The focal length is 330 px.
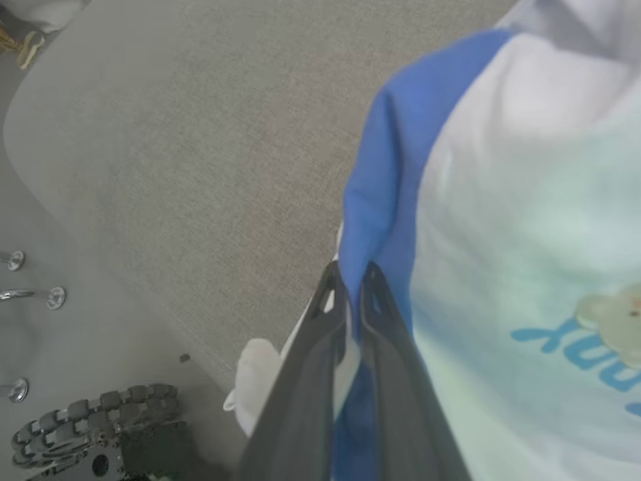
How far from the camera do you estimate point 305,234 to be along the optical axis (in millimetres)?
194

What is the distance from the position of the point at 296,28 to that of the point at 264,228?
152mm

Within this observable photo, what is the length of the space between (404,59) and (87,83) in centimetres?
28.2

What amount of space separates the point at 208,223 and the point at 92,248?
0.369 feet

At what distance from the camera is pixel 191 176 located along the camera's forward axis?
23.5 cm

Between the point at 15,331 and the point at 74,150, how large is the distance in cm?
87.8

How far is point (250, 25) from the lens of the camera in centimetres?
25.7

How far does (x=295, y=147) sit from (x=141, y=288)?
147mm

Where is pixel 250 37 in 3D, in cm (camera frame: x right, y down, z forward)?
(-5.3, -15.4, 25.3)

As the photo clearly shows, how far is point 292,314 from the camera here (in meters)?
0.188

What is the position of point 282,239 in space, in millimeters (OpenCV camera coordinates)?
(-22, 0, 200)

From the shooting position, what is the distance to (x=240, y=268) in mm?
207

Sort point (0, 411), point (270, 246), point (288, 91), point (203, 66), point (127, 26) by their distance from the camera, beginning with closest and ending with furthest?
point (270, 246), point (288, 91), point (203, 66), point (127, 26), point (0, 411)

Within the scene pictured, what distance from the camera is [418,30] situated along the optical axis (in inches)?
8.19

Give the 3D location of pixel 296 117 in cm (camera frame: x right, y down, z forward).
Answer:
(-1.5, -8.0, 21.7)

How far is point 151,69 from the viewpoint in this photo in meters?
0.279

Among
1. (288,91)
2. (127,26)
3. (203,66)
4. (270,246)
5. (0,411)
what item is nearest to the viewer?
(270,246)

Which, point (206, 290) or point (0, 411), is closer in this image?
point (206, 290)

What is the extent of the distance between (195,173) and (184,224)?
3.6 centimetres

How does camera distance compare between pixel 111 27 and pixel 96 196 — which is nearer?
pixel 96 196

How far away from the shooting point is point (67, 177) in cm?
28.5

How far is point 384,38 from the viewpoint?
0.213 metres

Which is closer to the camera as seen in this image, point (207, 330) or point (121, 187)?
point (207, 330)
